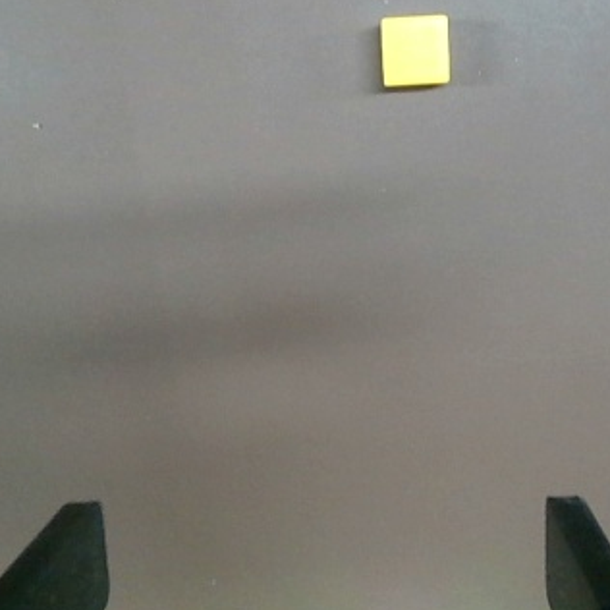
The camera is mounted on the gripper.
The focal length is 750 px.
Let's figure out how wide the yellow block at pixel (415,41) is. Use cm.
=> 5.0
